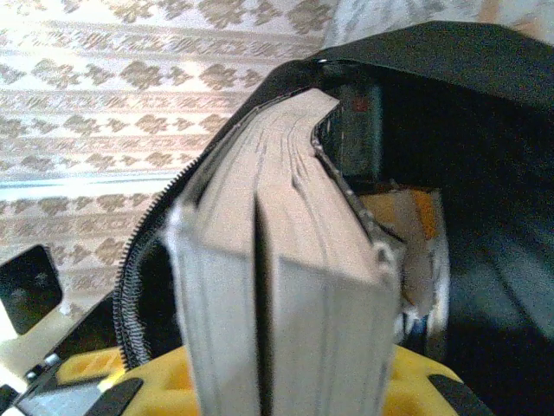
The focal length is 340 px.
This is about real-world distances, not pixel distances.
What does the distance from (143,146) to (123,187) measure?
16.0 cm

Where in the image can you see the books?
[286, 287]

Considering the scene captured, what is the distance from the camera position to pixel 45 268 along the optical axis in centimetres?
21.0

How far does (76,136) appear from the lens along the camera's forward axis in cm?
71.7

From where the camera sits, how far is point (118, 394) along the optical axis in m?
0.058

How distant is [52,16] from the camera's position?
1.561 ft

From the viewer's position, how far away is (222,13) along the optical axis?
0.510 m

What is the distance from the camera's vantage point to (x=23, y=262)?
0.195 metres

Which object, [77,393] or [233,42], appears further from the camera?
[233,42]

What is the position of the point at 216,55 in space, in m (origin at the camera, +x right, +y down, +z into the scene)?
(-0.109, -0.263, 0.583)

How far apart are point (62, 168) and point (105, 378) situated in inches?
32.01

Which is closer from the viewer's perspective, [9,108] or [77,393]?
[77,393]

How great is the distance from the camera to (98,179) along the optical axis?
867 mm

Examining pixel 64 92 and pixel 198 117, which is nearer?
pixel 64 92

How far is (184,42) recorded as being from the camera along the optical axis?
548mm

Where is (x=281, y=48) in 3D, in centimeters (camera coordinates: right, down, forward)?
(0.4, -27.8, 58.8)

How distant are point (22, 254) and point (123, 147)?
645 mm

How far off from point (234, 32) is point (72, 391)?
1.764ft
